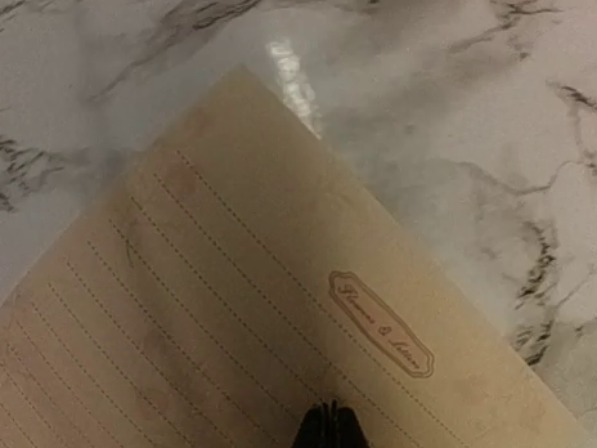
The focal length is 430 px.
<question>In this picture, how far from the camera is the point at (377,370) in mm?</question>
<answer>around 98 mm</answer>
<question>How far are the point at (377,370) and the point at (431,435) from each other in mm?</question>
<answer>around 24 mm</answer>
<question>Quick one: depth of the point at (295,296) in mm?</question>
<answer>around 99 mm</answer>
<question>Depth to the point at (413,274), please. (Unit: mm)</question>
<answer>around 99 mm</answer>
<question>How far is the point at (295,296) away from the point at (596,220) in mm?</question>
<answer>around 83 mm</answer>
<question>How far into the scene is the point at (99,171), counting from the camera in mm?</question>
<answer>around 101 mm</answer>
